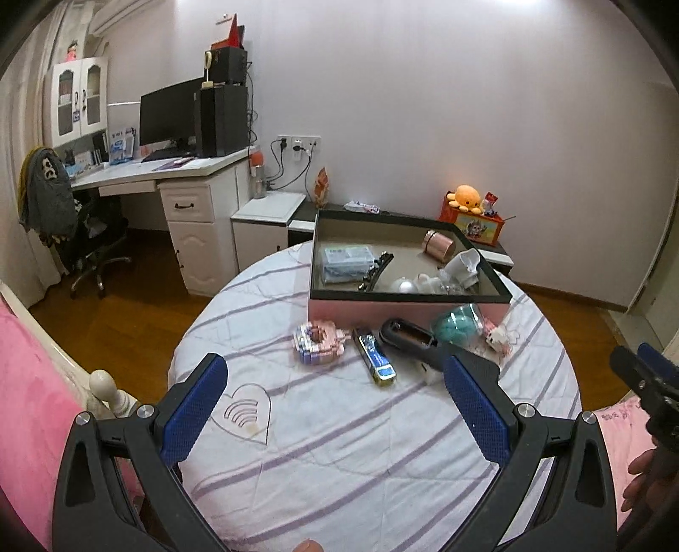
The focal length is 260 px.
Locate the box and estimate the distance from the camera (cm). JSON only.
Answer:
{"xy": [408, 302], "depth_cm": 30.1}

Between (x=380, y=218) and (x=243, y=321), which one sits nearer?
(x=243, y=321)

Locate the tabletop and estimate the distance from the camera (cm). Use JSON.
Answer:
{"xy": [340, 446], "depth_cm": 20.2}

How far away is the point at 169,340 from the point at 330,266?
1136 mm

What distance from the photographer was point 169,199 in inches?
39.59

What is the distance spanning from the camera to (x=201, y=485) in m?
0.15

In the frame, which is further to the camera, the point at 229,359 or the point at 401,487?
the point at 229,359

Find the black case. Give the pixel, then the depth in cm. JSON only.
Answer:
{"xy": [410, 340], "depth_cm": 27.5}

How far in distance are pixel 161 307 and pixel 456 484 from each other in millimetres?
1550

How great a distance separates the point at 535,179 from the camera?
117.9 centimetres

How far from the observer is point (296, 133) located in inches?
50.52

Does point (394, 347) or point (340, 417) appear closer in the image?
point (340, 417)

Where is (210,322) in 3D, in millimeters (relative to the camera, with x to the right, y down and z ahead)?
(-158, 55, 308)

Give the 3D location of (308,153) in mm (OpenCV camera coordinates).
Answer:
(-139, -698, 1333)

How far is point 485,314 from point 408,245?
0.737 feet

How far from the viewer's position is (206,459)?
0.572ft

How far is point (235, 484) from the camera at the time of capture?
0.16m

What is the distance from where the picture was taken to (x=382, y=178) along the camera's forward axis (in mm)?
1377

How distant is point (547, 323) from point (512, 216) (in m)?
1.35

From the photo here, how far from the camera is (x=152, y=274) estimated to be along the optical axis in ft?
4.85
